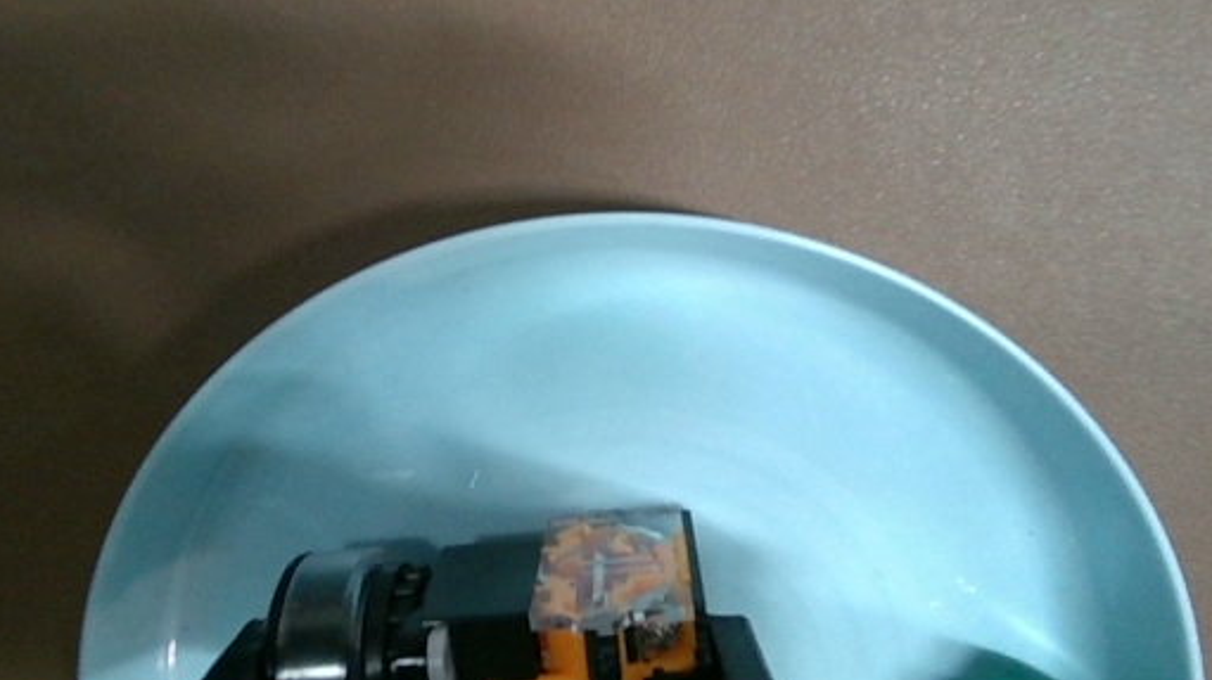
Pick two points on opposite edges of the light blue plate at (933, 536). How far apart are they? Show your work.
Actual size ≈ 15.8 cm
Edges: (147, 461), (1156, 517)
Size in pixels = √((1156 − 147)² + (517 − 461)²) = 1011 px
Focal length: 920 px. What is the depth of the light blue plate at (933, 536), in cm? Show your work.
Distance from the camera = focal length × actual size / size in pixels = 920 × 15.8 / 1011 = 14.4 cm
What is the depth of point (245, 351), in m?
0.144
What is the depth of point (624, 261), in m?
0.146
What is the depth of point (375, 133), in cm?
15.0
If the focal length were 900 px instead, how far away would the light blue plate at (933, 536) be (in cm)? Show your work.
Distance from the camera = focal length × actual size / size in pixels = 900 × 15.8 / 1011 = 14.1 cm
